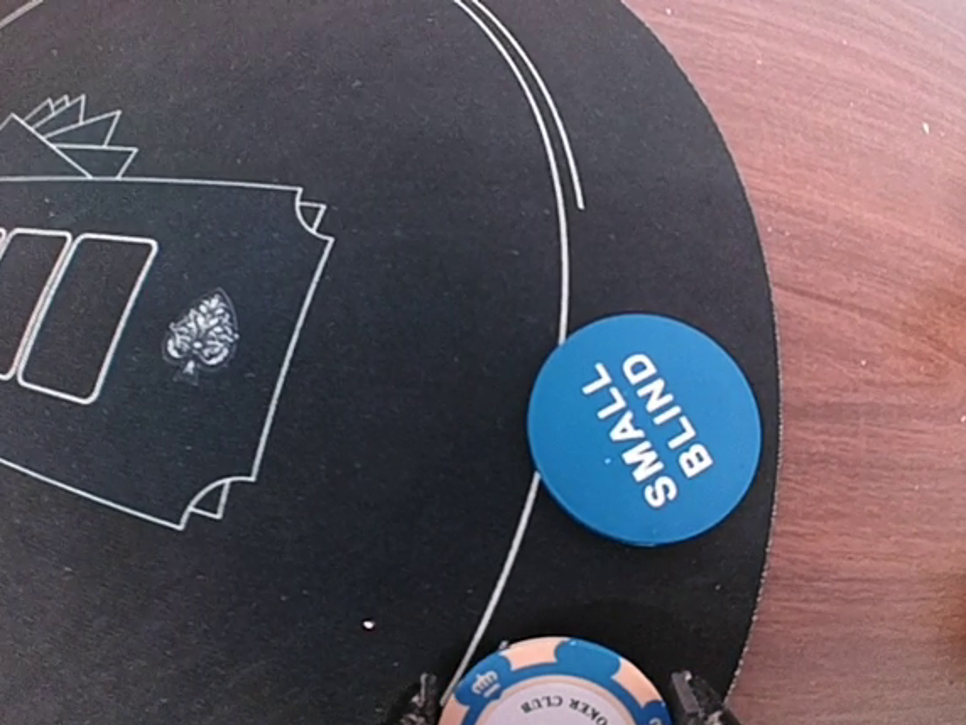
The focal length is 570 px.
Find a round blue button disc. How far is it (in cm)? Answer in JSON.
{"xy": [644, 409], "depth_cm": 11.4}
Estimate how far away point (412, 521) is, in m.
0.107
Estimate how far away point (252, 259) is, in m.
0.122
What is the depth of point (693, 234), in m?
0.135
